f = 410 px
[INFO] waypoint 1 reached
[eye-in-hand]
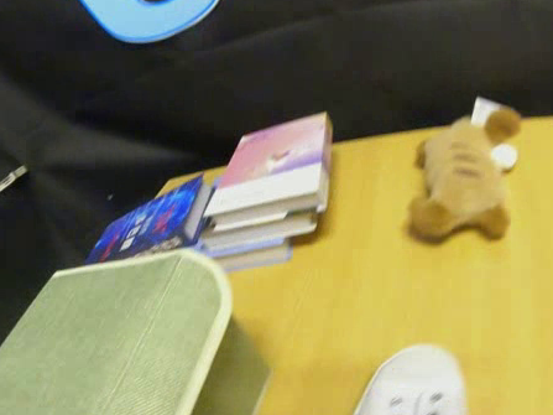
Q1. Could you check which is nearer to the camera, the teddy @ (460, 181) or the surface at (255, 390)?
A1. the surface at (255, 390)

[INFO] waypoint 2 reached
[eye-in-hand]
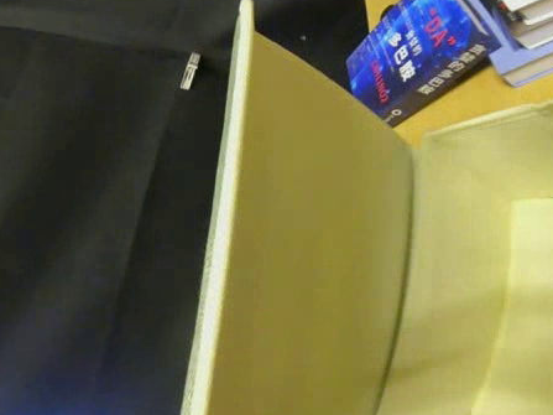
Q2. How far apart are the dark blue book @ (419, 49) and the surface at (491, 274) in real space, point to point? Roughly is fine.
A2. approx. 0.34 meters

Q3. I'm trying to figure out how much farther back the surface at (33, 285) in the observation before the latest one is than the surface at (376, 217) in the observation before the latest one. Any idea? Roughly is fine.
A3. approx. 0.38 meters

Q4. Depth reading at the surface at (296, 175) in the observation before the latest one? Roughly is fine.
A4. approx. 0.54 meters

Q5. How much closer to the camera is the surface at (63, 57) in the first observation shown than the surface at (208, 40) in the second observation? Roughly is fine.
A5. 0.13 meters

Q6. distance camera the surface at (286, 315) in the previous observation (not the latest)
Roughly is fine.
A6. approx. 0.47 meters

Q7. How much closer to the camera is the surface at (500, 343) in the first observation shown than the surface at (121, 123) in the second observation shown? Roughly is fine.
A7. 0.53 meters

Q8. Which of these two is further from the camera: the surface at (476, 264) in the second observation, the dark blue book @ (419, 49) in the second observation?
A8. the dark blue book @ (419, 49) in the second observation

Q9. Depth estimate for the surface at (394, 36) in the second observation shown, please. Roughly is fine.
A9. approx. 0.55 meters

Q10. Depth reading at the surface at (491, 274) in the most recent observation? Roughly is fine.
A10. approx. 0.32 meters

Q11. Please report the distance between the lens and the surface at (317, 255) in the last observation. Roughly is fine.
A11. approx. 0.19 meters

